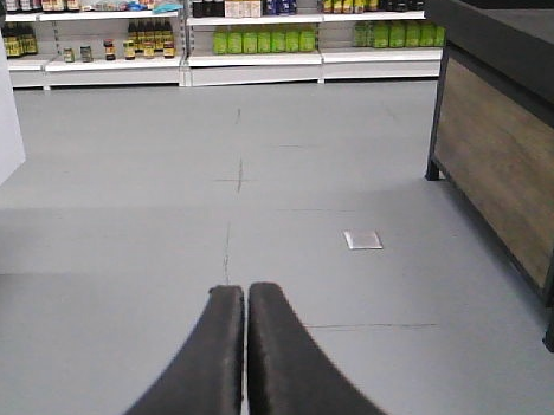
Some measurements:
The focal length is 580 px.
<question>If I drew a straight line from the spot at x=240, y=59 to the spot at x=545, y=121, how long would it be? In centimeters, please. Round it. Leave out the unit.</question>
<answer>268</answer>
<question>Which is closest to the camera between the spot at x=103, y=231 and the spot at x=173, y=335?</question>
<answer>spot at x=173, y=335</answer>
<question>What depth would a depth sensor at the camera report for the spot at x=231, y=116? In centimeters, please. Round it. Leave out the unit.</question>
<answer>331</answer>
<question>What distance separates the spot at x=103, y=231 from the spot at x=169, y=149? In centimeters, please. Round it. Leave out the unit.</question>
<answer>83</answer>
